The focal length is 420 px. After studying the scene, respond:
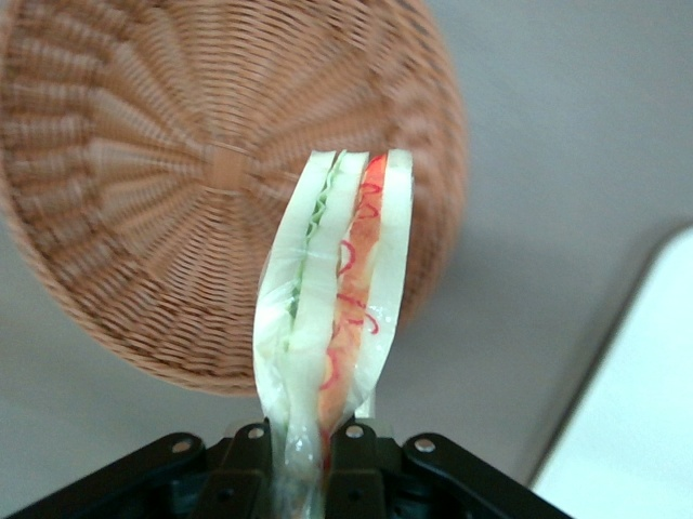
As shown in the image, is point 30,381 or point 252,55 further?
point 30,381

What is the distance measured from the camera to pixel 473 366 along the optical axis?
310 millimetres

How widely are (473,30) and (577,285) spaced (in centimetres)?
17.8

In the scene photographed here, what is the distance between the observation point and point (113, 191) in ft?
0.982

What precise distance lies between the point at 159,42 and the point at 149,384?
0.265 meters

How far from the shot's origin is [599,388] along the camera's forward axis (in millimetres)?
299

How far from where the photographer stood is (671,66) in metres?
0.243

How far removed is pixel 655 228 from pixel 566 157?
7.4 centimetres

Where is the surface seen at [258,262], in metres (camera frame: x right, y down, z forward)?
(-0.065, -0.002, 0.298)

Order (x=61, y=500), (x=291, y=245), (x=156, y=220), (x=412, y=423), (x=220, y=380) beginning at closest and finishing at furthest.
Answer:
(x=61, y=500) → (x=291, y=245) → (x=220, y=380) → (x=156, y=220) → (x=412, y=423)

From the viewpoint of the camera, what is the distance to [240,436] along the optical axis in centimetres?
11.6

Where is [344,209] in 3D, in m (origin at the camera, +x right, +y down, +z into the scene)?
(-0.002, -0.022, 0.163)

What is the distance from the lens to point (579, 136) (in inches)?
10.21

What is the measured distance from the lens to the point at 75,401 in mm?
373

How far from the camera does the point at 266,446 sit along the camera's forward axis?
0.111 meters

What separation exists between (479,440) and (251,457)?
0.882ft

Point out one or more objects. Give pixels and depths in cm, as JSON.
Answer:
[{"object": "sandwich", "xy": [337, 291], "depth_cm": 14.3}]

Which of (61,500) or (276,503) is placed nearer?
(61,500)
